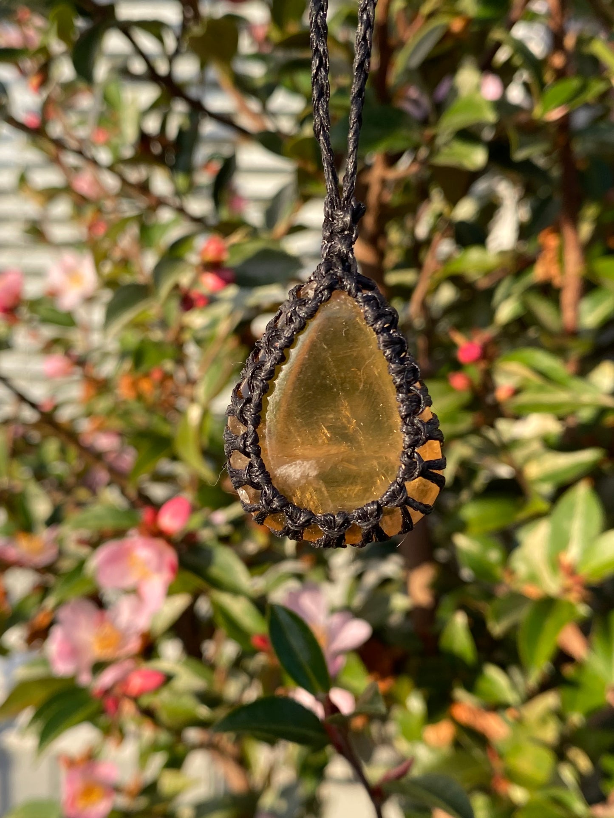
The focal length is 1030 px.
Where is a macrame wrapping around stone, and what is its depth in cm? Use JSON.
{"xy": [406, 399], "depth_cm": 13.9}
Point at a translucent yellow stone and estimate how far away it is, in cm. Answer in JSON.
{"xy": [332, 414], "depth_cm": 14.2}
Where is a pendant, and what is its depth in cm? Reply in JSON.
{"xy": [335, 420], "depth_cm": 14.2}
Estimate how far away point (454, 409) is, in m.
0.209
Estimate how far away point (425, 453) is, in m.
0.141
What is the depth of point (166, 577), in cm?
20.8
